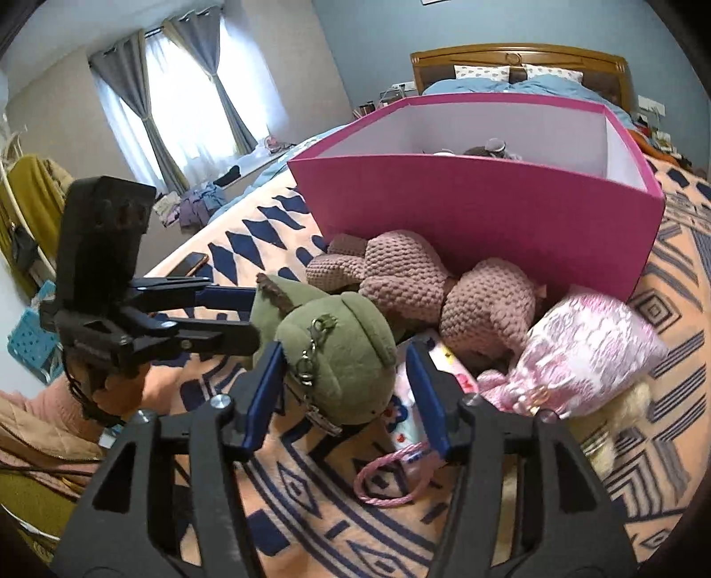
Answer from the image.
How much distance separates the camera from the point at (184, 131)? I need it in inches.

73.1 inches, roughly.

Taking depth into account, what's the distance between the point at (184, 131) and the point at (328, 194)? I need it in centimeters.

It's about 247.4 centimeters.

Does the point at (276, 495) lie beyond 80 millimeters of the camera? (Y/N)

Y.

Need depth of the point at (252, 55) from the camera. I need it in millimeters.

The camera is 1784 millimeters from the point at (252, 55).

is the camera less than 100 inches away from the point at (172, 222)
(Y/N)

Y.

